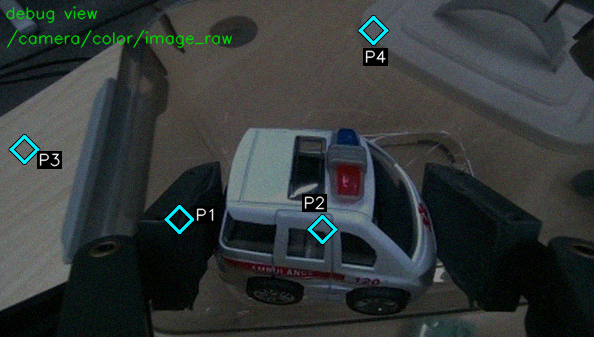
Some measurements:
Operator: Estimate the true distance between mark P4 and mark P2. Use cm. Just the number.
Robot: 29.2
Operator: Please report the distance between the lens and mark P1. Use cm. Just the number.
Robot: 7.0
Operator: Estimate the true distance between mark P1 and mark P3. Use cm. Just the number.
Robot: 28.9
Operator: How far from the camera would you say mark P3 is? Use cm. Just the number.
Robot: 26.5
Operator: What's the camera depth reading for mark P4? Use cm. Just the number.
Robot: 31.3
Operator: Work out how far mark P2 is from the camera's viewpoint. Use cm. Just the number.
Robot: 7.9
